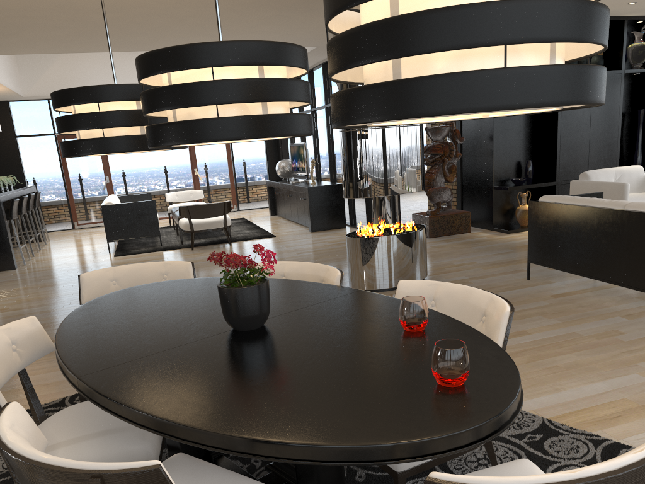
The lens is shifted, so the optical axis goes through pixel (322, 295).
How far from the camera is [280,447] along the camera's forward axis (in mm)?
1216

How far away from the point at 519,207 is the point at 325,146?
13.0ft

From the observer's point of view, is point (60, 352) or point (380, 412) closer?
point (380, 412)

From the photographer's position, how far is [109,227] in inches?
339

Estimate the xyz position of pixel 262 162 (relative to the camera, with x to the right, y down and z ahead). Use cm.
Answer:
(-142, -318, 1330)

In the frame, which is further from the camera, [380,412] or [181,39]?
[181,39]

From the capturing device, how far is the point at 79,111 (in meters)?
2.30

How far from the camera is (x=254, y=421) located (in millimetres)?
1314

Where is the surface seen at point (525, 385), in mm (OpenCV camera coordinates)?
(1138, 504, 3115)

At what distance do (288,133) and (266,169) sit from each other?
12.1 metres

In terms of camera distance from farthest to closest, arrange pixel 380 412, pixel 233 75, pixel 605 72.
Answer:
1. pixel 233 75
2. pixel 380 412
3. pixel 605 72

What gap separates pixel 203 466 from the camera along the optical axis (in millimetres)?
1750

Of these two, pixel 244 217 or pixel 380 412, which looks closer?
pixel 380 412

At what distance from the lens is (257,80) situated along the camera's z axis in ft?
5.10

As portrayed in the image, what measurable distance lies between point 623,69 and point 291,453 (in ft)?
27.7

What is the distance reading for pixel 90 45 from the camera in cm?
665

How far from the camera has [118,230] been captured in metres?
8.65

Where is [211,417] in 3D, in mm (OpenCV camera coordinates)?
(-270, 296, 1350)

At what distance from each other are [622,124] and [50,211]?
1109 centimetres

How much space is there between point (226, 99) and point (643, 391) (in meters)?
2.63

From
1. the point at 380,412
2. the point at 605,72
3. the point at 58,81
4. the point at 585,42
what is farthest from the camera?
the point at 58,81

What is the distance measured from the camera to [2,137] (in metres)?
11.4

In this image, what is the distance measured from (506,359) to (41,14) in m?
5.49
